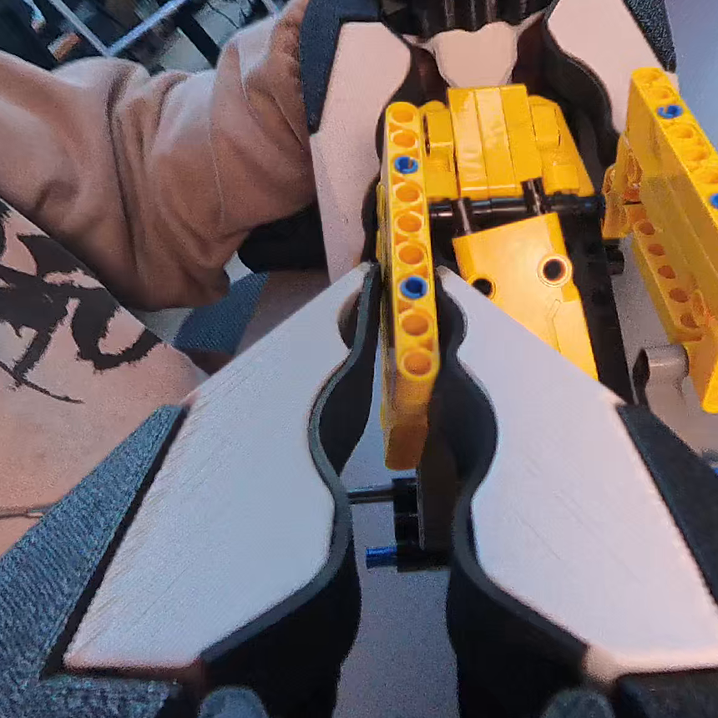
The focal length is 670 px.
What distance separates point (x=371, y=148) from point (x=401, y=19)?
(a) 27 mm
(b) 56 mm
b
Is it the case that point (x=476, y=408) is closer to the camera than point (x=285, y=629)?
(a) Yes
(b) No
b
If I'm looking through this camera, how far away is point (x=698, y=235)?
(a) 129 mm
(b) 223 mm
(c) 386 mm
a
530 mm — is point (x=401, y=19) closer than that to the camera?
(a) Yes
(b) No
a
